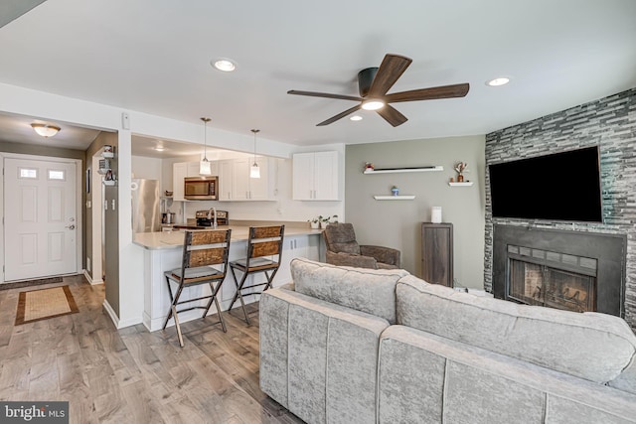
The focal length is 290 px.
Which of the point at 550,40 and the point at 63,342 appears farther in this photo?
the point at 63,342

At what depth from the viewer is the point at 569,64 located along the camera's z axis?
2.20 meters

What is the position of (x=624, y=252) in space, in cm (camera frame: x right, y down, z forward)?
(290, 39, 279)

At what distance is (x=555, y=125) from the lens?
341 centimetres

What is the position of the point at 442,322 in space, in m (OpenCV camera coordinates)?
(0.56, 0.49, 1.31)

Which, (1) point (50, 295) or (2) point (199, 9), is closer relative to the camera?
(2) point (199, 9)

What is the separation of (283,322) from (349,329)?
49 cm

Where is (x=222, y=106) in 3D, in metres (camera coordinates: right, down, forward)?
(-1.02, -1.12, 3.12)

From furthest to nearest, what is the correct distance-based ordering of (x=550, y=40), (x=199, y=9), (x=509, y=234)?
(x=509, y=234) > (x=550, y=40) > (x=199, y=9)

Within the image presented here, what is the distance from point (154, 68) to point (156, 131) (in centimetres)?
138

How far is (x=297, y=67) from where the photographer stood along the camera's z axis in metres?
2.22

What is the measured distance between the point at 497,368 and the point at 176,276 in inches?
110

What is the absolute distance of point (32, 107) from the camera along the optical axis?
2.65 metres

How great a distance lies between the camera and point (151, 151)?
581cm

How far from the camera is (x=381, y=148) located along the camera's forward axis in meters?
4.90

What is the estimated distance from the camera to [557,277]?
11.4 ft

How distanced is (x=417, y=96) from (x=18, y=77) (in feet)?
10.5

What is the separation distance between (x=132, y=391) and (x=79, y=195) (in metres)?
4.81

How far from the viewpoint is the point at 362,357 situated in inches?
56.5

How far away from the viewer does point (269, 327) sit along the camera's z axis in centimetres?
189

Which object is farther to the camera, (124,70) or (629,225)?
(629,225)

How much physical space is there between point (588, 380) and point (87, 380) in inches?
118

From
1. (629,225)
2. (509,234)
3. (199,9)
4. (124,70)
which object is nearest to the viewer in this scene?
(199,9)
